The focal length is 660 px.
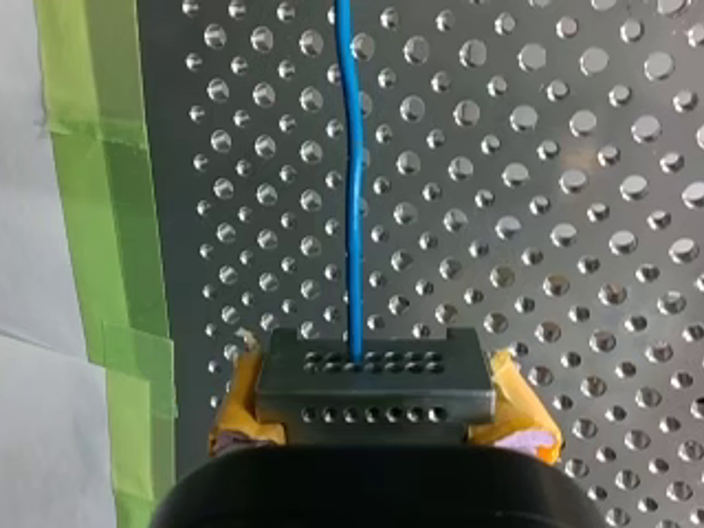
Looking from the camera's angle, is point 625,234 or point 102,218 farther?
point 102,218

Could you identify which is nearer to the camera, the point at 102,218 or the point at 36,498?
the point at 102,218

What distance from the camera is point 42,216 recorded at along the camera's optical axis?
32.2cm

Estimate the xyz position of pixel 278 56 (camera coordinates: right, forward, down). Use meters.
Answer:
(-0.028, 0.254, -0.079)

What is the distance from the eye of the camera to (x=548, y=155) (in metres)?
0.236

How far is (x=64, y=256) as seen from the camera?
327 mm

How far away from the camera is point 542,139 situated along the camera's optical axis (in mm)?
233

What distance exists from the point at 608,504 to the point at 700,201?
134 mm

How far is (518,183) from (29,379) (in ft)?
0.942

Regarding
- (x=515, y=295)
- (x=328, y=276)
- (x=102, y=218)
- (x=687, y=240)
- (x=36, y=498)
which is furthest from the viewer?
(x=36, y=498)

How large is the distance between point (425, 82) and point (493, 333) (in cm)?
10.2

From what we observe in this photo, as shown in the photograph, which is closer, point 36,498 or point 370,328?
point 370,328

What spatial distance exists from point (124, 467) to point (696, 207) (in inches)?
12.31

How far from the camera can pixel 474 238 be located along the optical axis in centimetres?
25.4

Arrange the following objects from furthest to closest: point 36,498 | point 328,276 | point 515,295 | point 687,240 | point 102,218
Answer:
point 36,498, point 102,218, point 328,276, point 515,295, point 687,240

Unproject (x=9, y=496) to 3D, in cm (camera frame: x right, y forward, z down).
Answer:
(-21.6, 42.0, 14.7)

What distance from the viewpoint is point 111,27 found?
0.273 meters

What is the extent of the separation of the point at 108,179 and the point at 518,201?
18.0cm

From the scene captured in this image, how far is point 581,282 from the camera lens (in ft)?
0.809

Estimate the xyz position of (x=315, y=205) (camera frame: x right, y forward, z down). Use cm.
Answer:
(-1.5, 27.1, -2.4)

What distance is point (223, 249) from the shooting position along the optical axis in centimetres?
29.4

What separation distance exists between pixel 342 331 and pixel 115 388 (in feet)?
0.453

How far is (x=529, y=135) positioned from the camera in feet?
0.767
